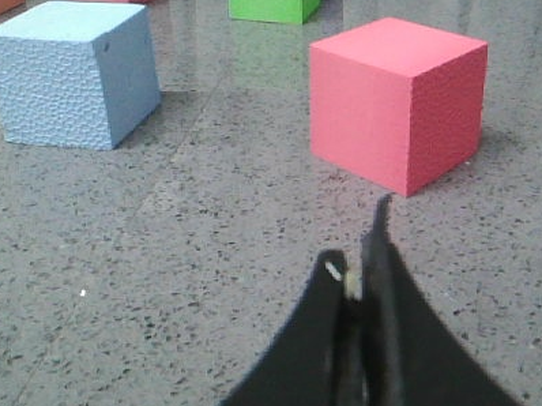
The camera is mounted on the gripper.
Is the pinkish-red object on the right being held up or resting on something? Resting on the surface
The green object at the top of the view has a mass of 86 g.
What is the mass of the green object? 86 g
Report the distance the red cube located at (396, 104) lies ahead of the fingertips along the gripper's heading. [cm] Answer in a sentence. The remaining forward travel before the fingers are even with the red cube located at (396, 104) is 17.4 centimetres.
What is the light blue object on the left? It is a light blue block.
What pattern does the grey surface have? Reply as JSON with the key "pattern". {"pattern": "speckled"}
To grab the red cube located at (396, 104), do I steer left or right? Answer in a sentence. With the gripper as reference, the red cube located at (396, 104) sits to the right.
